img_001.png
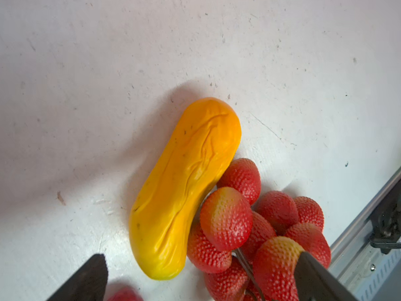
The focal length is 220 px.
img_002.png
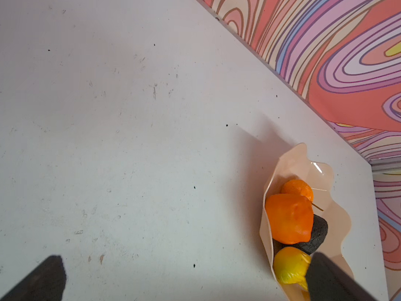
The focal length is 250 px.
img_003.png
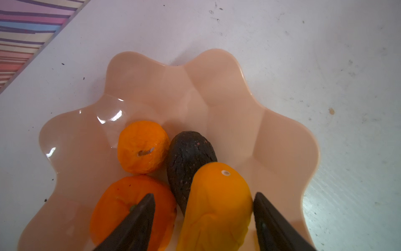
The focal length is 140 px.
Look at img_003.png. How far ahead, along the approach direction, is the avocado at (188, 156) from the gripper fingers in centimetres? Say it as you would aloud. Four centimetres
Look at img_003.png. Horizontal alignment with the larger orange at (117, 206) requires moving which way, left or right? Left
